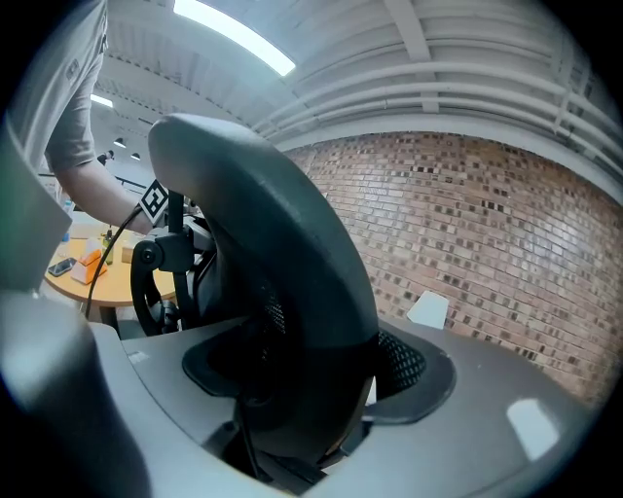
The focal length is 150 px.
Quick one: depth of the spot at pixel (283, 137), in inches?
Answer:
86.0 inches
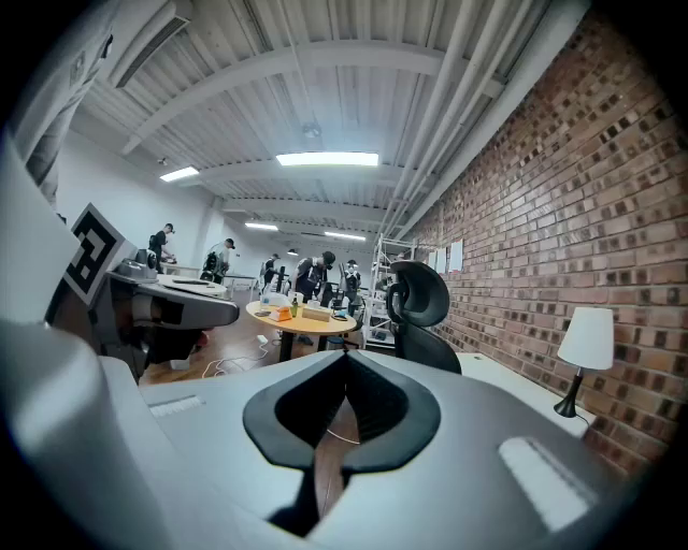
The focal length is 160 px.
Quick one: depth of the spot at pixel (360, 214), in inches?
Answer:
151.4 inches
